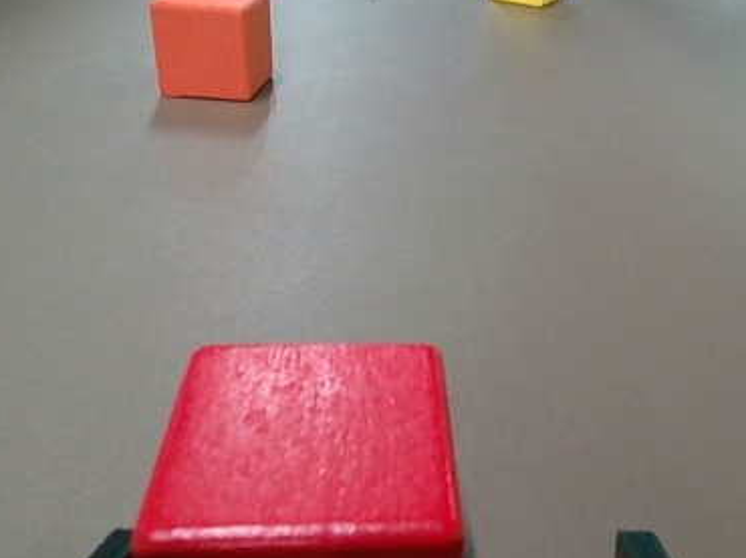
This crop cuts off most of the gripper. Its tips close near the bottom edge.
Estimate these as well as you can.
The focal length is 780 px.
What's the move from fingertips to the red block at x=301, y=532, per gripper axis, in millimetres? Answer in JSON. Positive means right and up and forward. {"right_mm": -10, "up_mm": 24, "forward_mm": -45}
